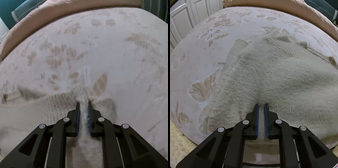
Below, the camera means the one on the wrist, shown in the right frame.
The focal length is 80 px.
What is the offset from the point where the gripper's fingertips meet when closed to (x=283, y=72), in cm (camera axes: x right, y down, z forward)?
(4.2, -5.9, 0.6)

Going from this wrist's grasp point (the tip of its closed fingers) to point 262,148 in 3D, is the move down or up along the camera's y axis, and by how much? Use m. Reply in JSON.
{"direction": "down", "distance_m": 0.069}

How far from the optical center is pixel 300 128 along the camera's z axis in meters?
0.060

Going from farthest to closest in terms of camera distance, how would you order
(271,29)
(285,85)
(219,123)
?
(271,29) → (285,85) → (219,123)

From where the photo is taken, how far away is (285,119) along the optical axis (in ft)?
0.360

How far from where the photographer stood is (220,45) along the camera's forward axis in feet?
0.622

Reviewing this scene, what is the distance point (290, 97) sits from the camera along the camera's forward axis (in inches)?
4.77

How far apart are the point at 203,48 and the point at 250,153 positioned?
0.919 feet

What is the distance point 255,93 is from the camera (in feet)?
0.399

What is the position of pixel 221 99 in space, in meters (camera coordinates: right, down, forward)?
(-0.049, 0.022, 0.112)

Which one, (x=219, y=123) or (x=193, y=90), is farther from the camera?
(x=193, y=90)

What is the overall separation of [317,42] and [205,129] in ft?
1.645

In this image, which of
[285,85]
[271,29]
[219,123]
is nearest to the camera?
[219,123]

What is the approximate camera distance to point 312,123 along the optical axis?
102 mm

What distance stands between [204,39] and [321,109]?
370 millimetres

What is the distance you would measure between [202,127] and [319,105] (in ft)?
0.716

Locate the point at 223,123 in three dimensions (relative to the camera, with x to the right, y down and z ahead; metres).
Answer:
(-0.047, 0.058, 0.104)

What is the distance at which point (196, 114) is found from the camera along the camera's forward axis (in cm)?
11.6

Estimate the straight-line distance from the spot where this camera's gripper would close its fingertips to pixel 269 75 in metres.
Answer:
0.057

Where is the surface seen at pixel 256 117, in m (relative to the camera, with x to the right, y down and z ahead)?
(0.003, 0.039, 0.089)

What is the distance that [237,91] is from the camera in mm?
119

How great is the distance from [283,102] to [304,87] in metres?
0.052

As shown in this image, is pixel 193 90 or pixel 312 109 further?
pixel 193 90

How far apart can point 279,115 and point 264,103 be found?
0.031 m

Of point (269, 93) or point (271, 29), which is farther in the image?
point (271, 29)

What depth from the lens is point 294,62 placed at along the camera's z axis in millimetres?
147

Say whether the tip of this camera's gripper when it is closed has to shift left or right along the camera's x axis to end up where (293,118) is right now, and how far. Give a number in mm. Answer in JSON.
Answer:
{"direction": "right", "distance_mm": 53}
